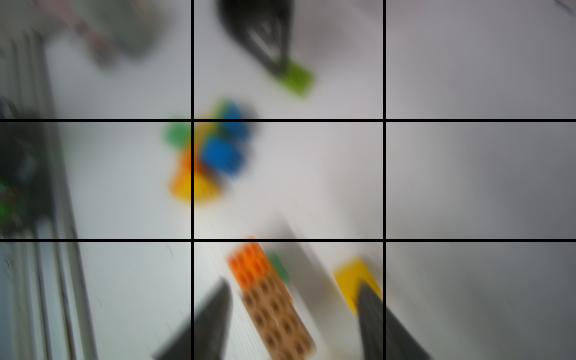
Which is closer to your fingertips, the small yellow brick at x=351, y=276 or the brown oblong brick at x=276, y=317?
The brown oblong brick.
